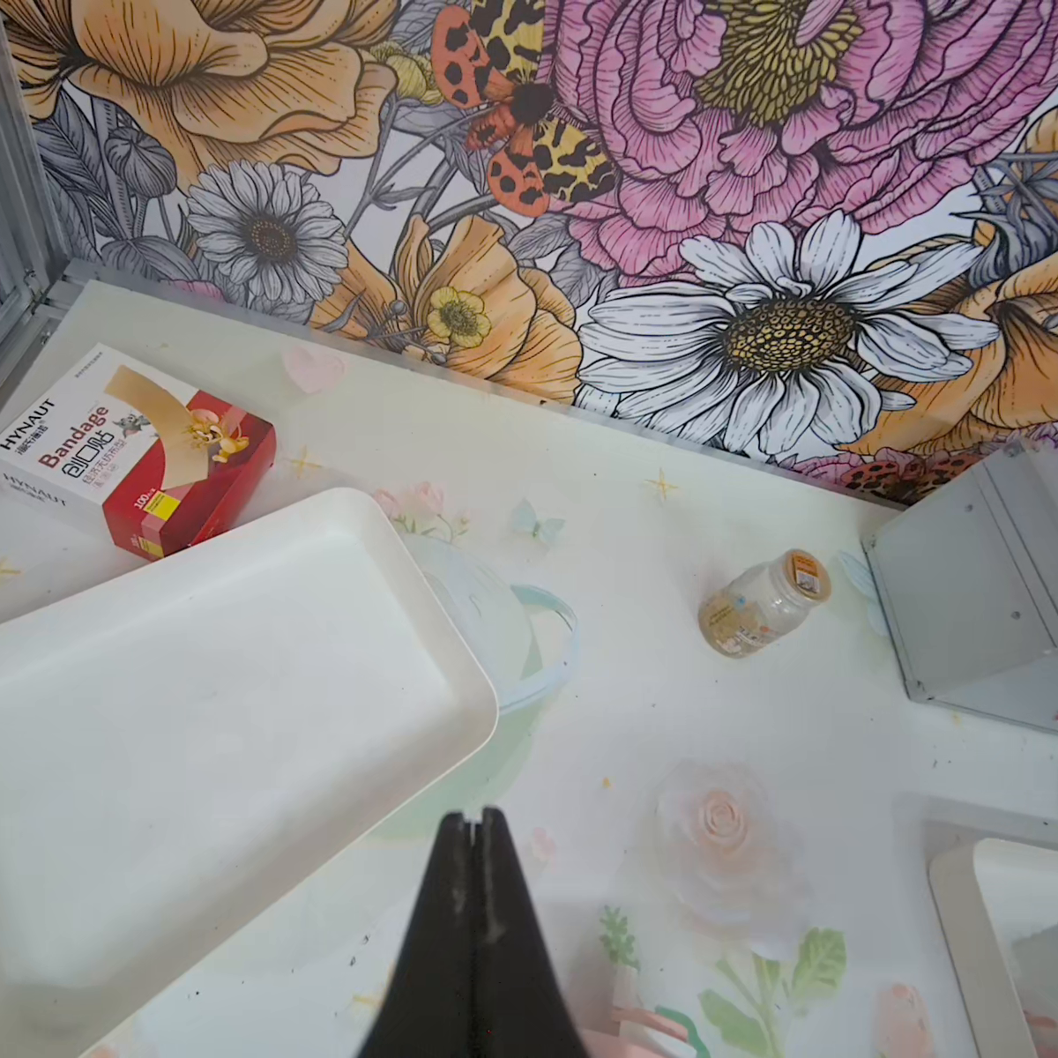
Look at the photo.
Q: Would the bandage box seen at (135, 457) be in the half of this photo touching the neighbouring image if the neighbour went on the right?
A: No
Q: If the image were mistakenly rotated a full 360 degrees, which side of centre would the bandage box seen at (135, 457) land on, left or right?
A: Left
